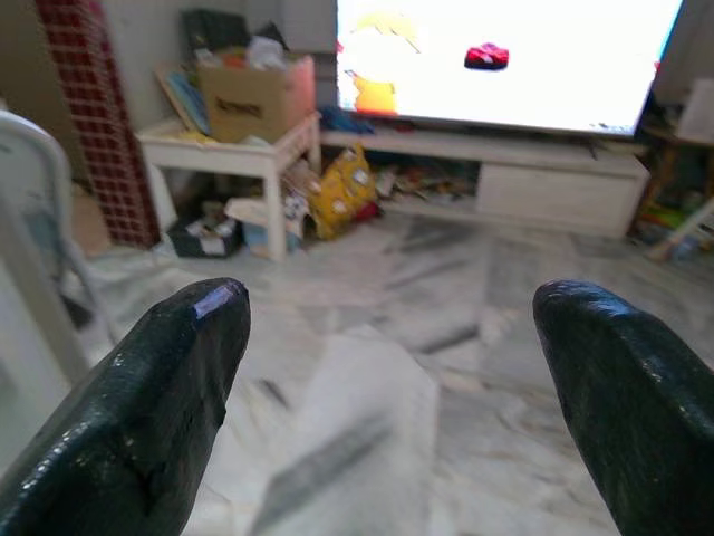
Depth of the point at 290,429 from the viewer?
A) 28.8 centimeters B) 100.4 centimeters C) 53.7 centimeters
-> B)
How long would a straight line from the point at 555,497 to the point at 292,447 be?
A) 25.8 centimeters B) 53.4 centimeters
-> B)
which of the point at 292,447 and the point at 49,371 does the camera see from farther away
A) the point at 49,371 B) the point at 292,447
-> B)
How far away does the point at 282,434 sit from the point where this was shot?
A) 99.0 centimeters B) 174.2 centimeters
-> A)
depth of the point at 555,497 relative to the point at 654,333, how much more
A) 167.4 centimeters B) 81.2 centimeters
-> B)
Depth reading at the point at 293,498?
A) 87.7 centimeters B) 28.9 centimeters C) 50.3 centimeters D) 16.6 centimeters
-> A)
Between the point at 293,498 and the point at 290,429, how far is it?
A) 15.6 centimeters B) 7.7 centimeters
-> A)
